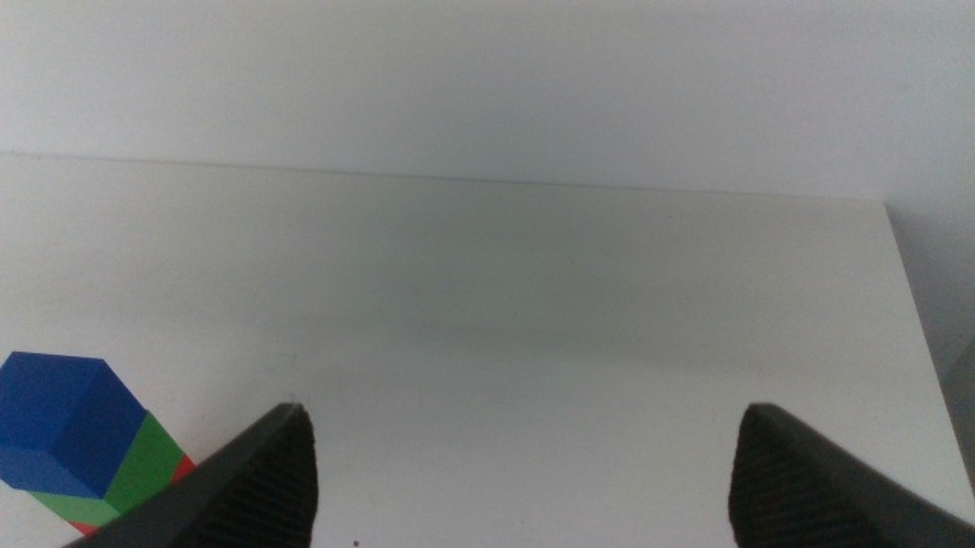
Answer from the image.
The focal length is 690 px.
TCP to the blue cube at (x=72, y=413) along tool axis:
18 centimetres.
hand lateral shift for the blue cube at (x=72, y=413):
20 centimetres left.
